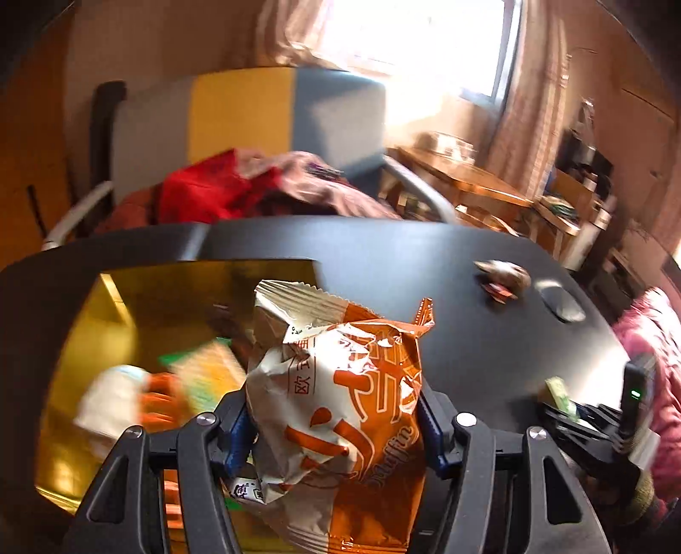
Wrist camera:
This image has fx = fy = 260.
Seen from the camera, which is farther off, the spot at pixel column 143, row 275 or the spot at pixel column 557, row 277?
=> the spot at pixel column 557, row 277
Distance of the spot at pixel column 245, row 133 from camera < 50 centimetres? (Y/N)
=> N
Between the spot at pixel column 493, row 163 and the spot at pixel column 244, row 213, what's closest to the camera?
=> the spot at pixel column 244, row 213
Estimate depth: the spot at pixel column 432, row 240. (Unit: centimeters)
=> about 48.4 centimetres
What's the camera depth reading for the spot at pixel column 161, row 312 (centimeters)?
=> about 26.8 centimetres
